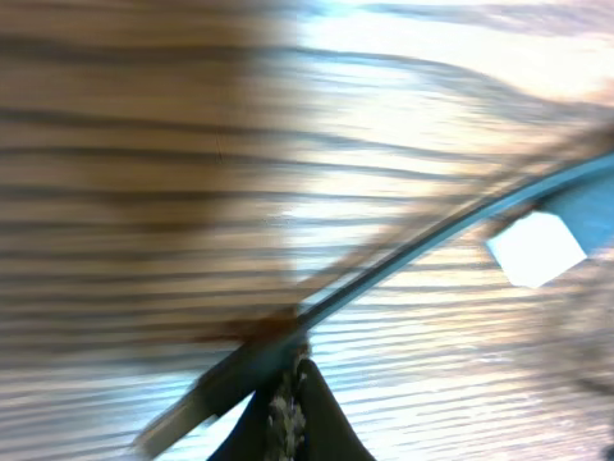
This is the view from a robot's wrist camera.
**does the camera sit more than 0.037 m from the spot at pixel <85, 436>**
Yes

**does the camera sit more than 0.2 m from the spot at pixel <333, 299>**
No

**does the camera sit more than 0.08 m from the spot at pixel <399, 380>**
Yes

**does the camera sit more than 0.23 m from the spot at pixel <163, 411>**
No

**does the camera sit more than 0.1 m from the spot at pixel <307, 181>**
No

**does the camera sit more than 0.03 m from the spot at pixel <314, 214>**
Yes

